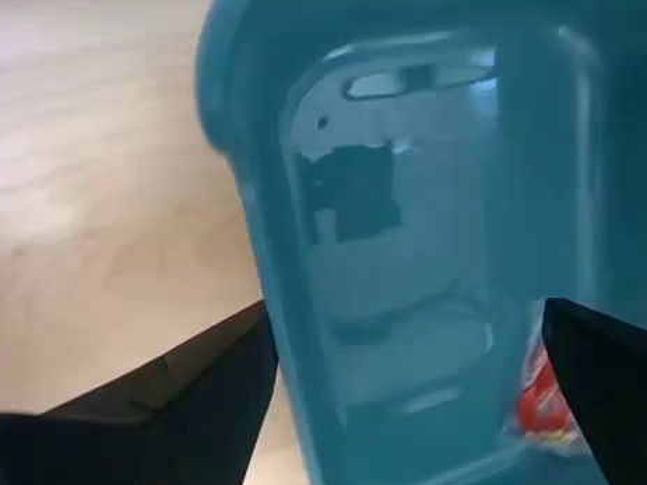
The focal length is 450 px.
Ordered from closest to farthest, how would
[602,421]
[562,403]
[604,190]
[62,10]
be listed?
[602,421], [62,10], [604,190], [562,403]

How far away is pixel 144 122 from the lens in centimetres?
12.7

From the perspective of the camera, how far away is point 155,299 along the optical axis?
14.2 cm

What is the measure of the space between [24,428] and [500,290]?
148 mm

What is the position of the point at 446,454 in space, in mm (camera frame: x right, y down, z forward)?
(50, 85, 177)

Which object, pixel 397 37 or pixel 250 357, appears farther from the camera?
pixel 397 37

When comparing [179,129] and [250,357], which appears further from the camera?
[179,129]

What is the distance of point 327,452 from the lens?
6.53 inches

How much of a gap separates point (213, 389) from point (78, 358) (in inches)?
3.35

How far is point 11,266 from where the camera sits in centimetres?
13.1

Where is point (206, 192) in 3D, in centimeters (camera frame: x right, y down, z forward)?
(-3.4, -1.5, 13.6)

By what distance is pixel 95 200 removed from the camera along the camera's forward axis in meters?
0.131

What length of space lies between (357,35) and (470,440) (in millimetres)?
156

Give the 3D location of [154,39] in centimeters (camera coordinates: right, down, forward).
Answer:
(-4.3, -5.3, 12.2)

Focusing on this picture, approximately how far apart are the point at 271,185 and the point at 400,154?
40 millimetres

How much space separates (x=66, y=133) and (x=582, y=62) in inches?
6.10

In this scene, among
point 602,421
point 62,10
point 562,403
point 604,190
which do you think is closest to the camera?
point 602,421

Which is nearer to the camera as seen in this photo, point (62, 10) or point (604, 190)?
point (62, 10)

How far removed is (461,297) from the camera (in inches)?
6.19

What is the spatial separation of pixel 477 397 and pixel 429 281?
0.056 meters

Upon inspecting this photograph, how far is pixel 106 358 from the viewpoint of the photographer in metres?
0.144

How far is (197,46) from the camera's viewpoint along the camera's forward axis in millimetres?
125

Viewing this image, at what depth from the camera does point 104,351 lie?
0.143m
